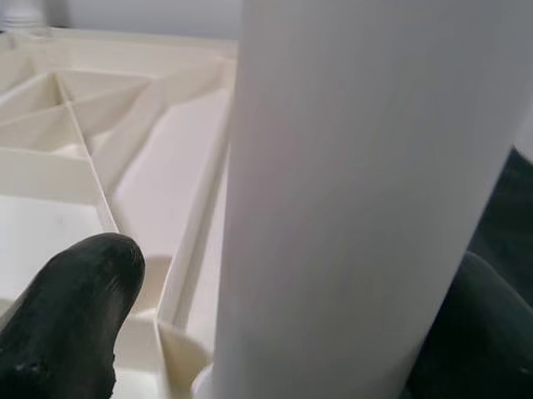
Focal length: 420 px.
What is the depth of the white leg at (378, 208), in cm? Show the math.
Actual span: about 3.5 cm
Opposite edges: (229, 188), (476, 222)
Apparent span = sqrt((476 - 229)^2 + (222 - 188)^2) = 249 px
Depth = focal length * actual span / apparent span = 420 * 3.5 / 249 = 5.9 cm
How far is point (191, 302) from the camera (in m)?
0.173
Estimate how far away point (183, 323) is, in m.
0.160
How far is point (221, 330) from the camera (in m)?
0.072
